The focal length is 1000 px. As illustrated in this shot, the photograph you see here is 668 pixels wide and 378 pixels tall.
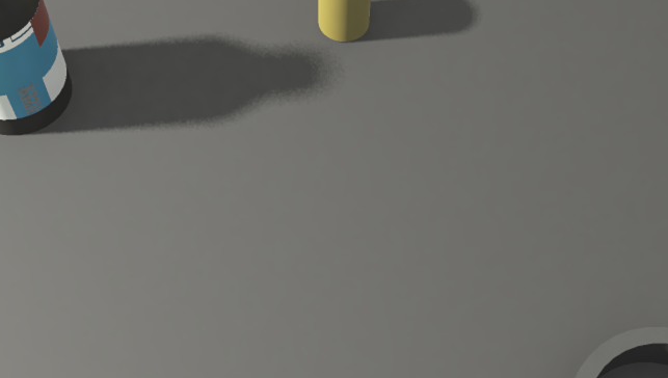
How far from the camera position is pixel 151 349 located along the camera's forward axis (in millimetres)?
473

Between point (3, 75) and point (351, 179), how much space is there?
180 millimetres

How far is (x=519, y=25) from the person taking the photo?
57.6 cm

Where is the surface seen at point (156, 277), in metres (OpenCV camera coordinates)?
(-0.087, 0.043, 0.492)

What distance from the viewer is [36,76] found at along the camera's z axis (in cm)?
50.3

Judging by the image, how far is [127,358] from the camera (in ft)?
1.543

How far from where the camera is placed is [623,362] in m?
0.468

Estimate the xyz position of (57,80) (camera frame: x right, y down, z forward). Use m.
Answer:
(-0.143, -0.056, 0.522)

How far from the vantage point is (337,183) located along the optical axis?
1.707ft

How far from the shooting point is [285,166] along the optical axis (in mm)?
525

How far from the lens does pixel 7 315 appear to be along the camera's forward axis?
18.92 inches

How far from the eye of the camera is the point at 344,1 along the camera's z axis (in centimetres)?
53.7

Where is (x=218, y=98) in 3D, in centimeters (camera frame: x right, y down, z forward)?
(-6.3, -5.0, 54.7)
